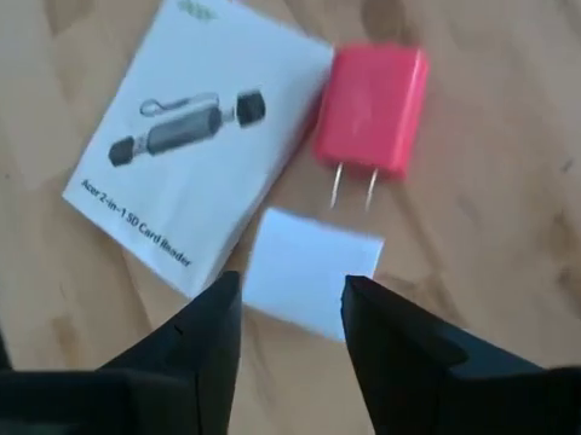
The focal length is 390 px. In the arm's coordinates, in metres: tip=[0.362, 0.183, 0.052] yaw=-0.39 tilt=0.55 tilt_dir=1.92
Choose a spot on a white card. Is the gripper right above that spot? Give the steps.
White card: at (309, 253)
Where the gripper would land: (323, 274)
Gap right in the image ≈ -0.005 m
Gap up in the image ≈ 0.008 m
Image right, in the arm's axes = (cos(yaw), sin(yaw)) = (cos(-0.39), sin(-0.39)) = (0.925, -0.380)
Image up, in the arm's axes = (-sin(yaw), cos(yaw)) = (0.380, 0.925)
Move = gap right × image right + gap up × image up = -0.005 × (0.925, -0.380) + 0.008 × (0.380, 0.925) = (-0.002, 0.009) m
Target = tip + move = (0.362, 0.183) + (-0.002, 0.009) = (0.360, 0.192) m
Distance to move = √((-0.002)² + 0.009²) = 0.009 m
Lined up (within 0.02 m)? 0.009 < 0.02, so yes
